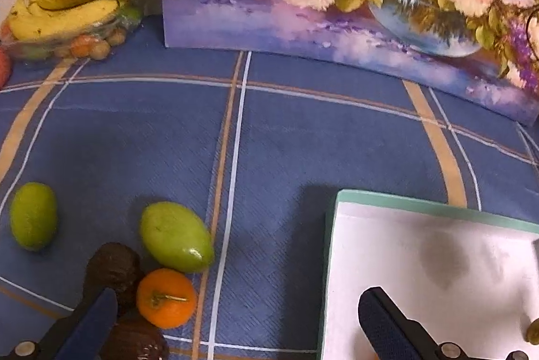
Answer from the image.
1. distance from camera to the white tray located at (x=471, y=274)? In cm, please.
18.0 cm
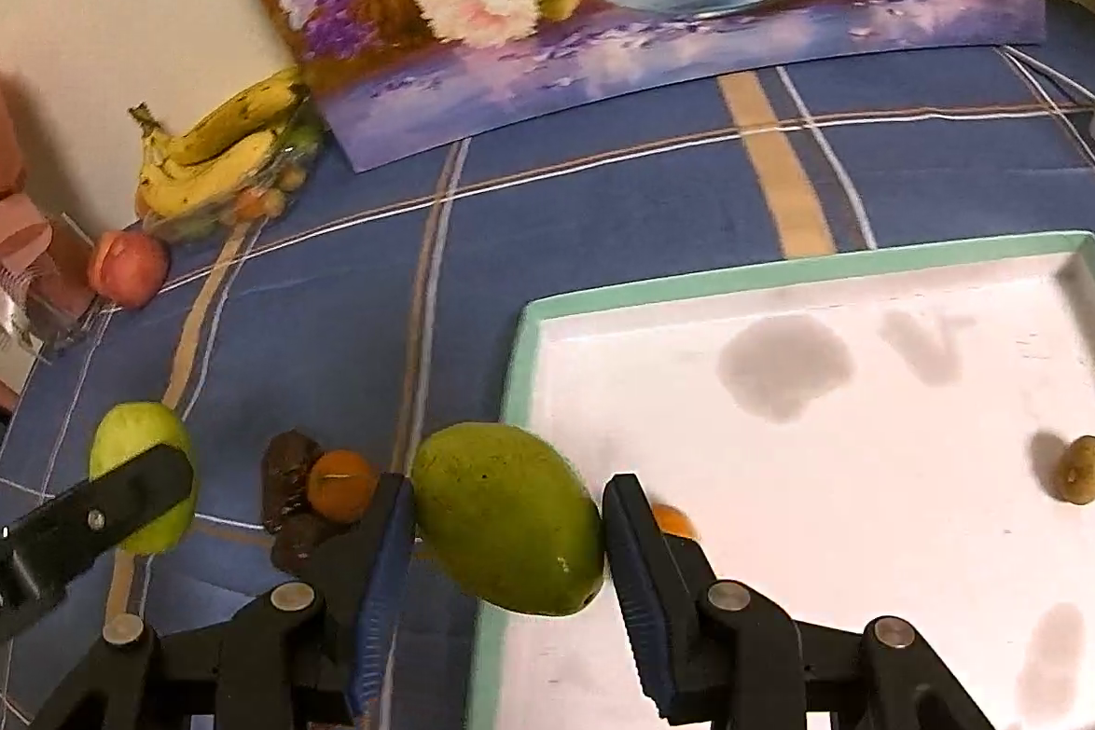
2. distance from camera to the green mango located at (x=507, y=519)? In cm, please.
11.1 cm
